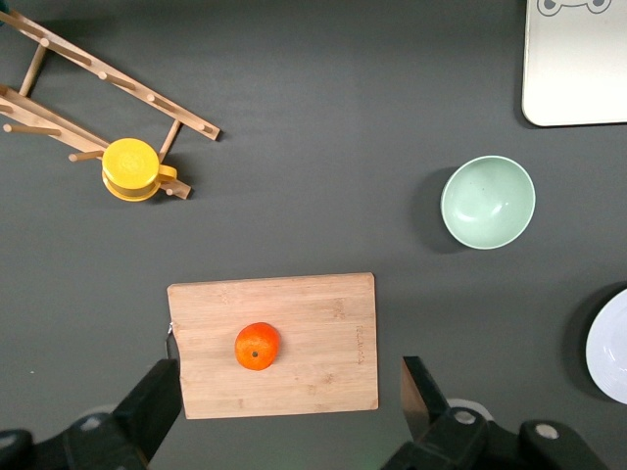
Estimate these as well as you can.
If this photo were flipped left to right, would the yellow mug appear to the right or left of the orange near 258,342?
Right.
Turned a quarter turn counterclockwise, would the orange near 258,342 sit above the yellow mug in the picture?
Yes.
